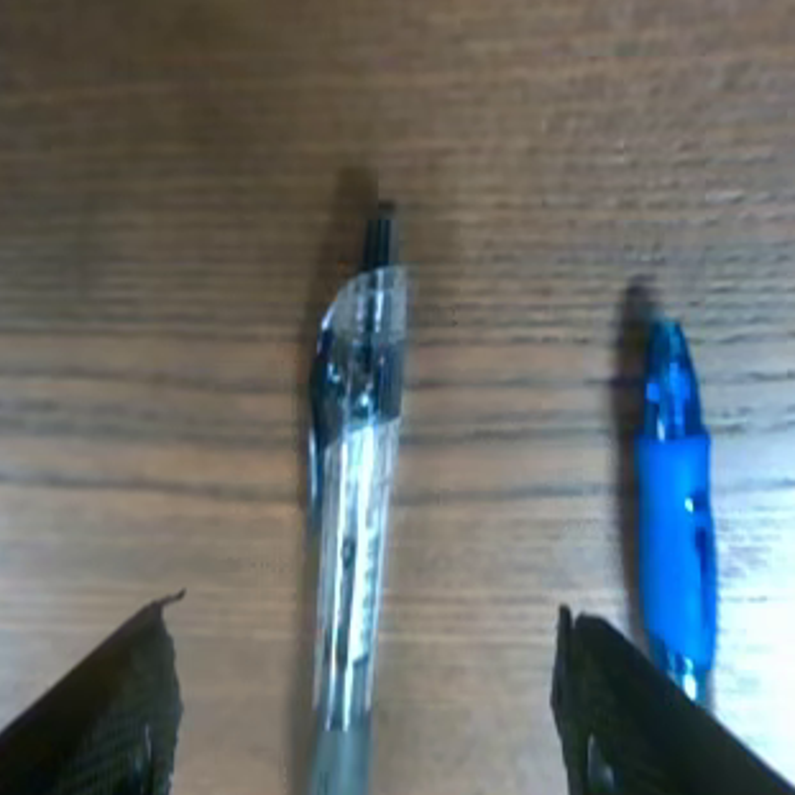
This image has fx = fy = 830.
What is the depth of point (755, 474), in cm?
13.5
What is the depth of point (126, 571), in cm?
15.1
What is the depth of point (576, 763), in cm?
8.6
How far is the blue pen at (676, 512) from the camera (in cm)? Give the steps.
True size ≈ 1.0 cm
Endpoints: (639, 514), (708, 511)
Size in the image = √((708 − 639)² + (514 − 511)²) = 69 px
Distance from the camera = focal length × true size ÷ size in the image = 830 × 1.0 ÷ 69 = 12.0 cm
